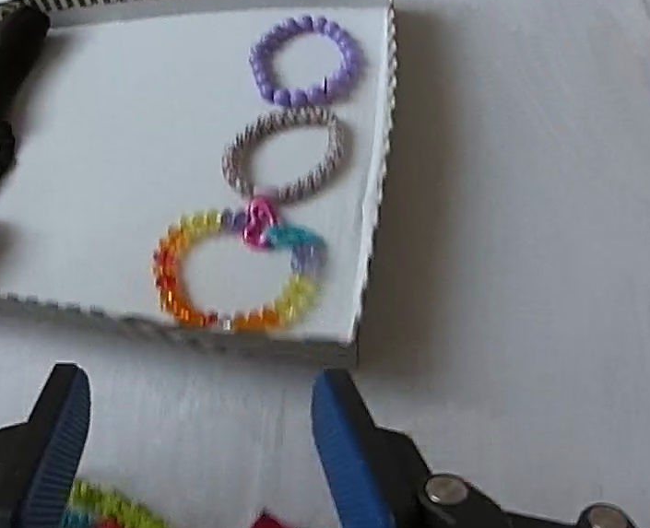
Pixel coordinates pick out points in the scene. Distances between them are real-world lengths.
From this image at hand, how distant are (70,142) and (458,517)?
0.300m

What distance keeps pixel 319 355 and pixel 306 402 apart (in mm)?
24

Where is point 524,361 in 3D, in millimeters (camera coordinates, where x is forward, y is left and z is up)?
(219, -82, -39)

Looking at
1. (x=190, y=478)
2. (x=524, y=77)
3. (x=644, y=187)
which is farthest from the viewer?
(x=524, y=77)

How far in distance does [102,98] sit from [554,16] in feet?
0.930

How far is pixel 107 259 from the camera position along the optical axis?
0.260 metres

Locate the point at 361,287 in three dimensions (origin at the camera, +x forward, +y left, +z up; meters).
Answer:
(0.216, -0.014, -0.009)

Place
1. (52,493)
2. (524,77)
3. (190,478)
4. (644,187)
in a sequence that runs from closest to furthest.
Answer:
(52,493)
(190,478)
(644,187)
(524,77)

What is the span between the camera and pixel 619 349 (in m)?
0.216

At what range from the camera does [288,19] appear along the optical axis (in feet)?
1.028

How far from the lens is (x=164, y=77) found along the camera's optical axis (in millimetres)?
313

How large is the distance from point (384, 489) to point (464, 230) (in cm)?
18.0

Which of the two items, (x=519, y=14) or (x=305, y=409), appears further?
(x=519, y=14)

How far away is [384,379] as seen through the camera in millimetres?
223

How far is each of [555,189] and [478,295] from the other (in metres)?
0.068

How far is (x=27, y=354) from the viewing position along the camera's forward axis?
24.1 centimetres

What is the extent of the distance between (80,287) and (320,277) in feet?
0.380

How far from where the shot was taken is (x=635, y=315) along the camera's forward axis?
0.726ft

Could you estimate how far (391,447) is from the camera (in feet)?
0.312

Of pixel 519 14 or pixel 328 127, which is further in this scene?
pixel 519 14

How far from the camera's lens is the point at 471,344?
0.225 m

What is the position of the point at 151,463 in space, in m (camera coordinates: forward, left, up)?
(0.214, 0.068, -0.083)

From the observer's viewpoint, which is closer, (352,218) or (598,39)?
(352,218)
